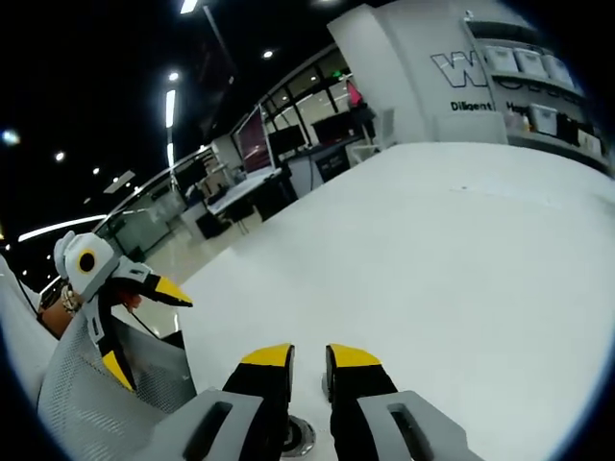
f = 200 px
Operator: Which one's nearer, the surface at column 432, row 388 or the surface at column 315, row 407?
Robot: The surface at column 432, row 388.
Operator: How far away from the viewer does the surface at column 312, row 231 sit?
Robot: Approximately 0.424 metres.
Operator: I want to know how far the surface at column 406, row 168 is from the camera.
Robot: Approximately 0.560 metres.
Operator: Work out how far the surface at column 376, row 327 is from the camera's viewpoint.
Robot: Approximately 0.191 metres.
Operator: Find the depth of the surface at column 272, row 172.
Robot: Approximately 0.629 metres.
